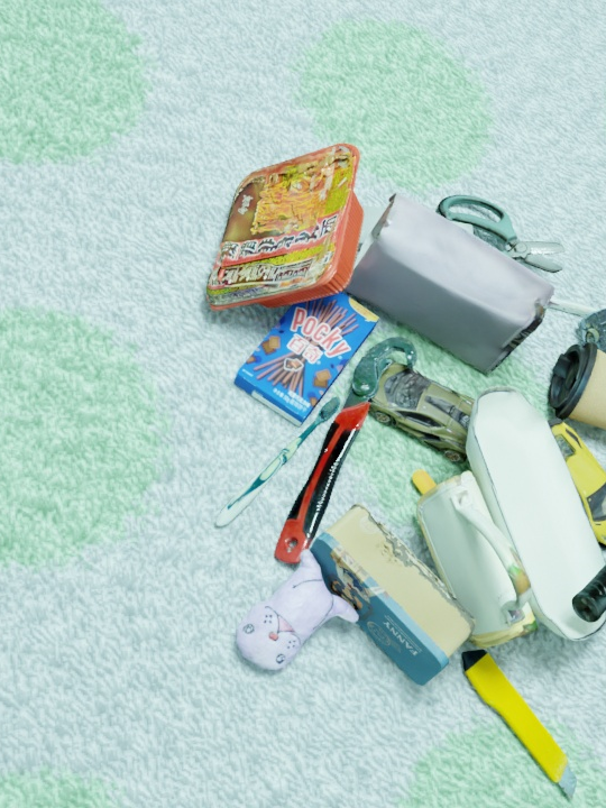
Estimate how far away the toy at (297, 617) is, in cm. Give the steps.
Opposite edges: (240, 655), (327, 588)
Actual size across the view ≈ 10.2 cm
Size in the image = √((327 − 240)² + (655 − 588)²) = 110 px
Focal length ≈ 1030 px
Distance = focal length × actual size ÷ size in the image = 1030 × 10.2 ÷ 110 = 95.5 cm
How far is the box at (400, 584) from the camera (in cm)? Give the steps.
Opposite edges: (328, 527), (448, 661)
Actual size across the view ≈ 17.1 cm
Size in the image = √((448 − 328)² + (661 − 527)²) = 180 px
Distance = focal length × actual size ÷ size in the image = 1030 × 17.1 ÷ 180 = 97.8 cm
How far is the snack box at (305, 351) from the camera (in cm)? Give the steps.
Opposite edges: (348, 295), (265, 404)
Actual size across the view ≈ 14.6 cm
Size in the image = √((348 − 265)² + (404 − 295)²) = 137 px
Distance = focal length × actual size ÷ size in the image = 1030 × 14.6 ÷ 137 = 109.8 cm
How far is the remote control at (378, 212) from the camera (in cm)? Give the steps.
Opposite edges: (363, 212), (473, 234)
Actual size across the view ≈ 12.9 cm
Size in the image = √((473 − 363)² + (234 − 212)²) = 112 px
Distance = focal length × actual size ÷ size in the image = 1030 × 12.9 ÷ 112 = 118.6 cm
